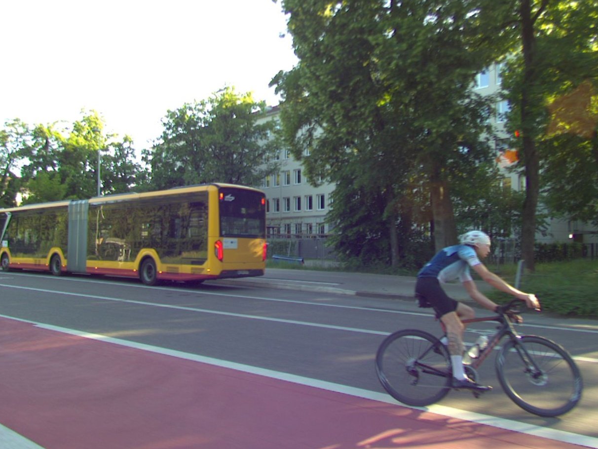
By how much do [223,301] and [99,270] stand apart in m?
8.04

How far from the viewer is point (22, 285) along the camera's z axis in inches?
642

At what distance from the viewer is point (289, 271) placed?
22586mm

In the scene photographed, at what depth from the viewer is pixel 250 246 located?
1582 cm

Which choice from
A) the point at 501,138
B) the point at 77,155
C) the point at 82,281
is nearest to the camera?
the point at 501,138

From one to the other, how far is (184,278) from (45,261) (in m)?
9.40

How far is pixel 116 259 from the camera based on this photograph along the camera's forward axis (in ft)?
57.8

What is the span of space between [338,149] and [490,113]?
295 inches

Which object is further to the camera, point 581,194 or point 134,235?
point 581,194

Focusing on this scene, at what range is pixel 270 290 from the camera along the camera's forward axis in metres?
16.7

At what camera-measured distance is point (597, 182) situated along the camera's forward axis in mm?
25749

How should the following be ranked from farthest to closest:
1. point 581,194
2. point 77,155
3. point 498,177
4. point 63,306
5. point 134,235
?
1. point 77,155
2. point 581,194
3. point 498,177
4. point 134,235
5. point 63,306

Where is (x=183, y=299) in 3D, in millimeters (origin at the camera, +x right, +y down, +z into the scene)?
(-3091, 1939, 12850)

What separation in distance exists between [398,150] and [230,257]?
6.67 m

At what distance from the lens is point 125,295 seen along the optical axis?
1367cm

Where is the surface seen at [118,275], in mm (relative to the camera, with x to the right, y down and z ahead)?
(-6640, 1829, 17425)

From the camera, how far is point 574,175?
85.8 feet

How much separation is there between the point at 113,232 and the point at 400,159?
42.2ft

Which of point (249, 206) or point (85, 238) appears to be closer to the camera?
point (249, 206)

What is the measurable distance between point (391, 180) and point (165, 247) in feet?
25.9

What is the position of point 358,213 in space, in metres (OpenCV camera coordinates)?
(2.57, -0.45, 22.22)

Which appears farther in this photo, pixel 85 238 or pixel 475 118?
pixel 85 238

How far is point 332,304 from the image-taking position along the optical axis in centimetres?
1279
